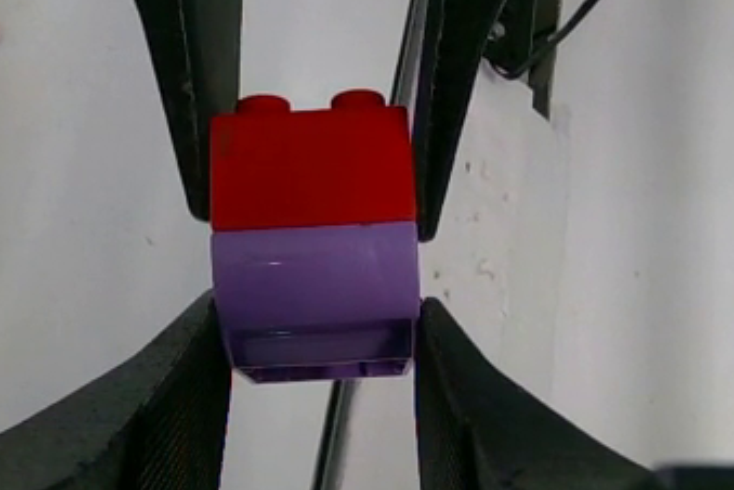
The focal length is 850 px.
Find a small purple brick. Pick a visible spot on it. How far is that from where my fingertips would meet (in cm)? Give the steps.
Where the fingertips would meet: pixel (322, 310), depth ≈ 14.9 cm
Small purple brick: pixel (319, 302), depth ≈ 12.9 cm
Forward = object depth − fingertip depth = 12.9 − 14.9 = -2.0 cm
Right of the fingertips ≈ 0.0 cm
Down from the fingertips ≈ -0.4 cm
Total distance = √(forward² + right² + down²) = √((-2.0)² + 0.0² + (-0.4)²) = 2.0 cm
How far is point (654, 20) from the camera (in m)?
0.71
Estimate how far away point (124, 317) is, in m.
0.38
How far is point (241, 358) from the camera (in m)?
0.14
